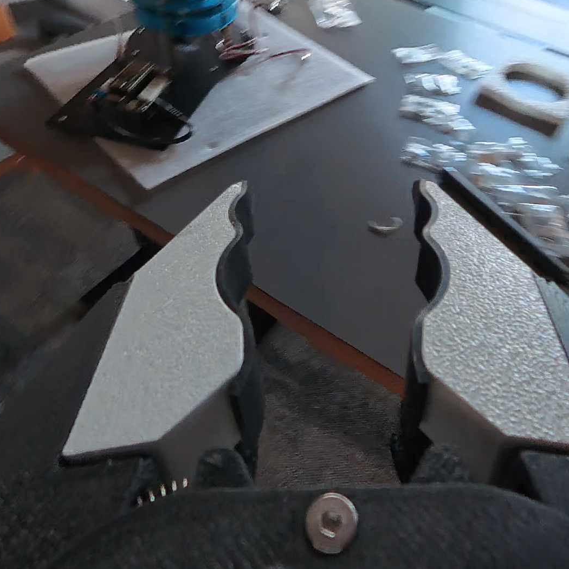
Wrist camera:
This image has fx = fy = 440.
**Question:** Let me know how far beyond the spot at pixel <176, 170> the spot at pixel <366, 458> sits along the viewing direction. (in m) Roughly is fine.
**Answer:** 0.9 meters

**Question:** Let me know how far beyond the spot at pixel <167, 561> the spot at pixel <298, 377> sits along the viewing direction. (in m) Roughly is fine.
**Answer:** 1.4 meters

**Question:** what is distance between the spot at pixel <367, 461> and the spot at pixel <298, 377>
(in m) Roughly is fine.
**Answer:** 0.3 meters

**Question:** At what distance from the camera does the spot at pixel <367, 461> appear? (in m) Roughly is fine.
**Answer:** 1.3 meters

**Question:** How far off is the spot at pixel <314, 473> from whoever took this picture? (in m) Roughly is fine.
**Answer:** 1.3 meters

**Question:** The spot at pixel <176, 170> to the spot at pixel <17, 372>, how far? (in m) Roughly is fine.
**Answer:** 1.3 meters

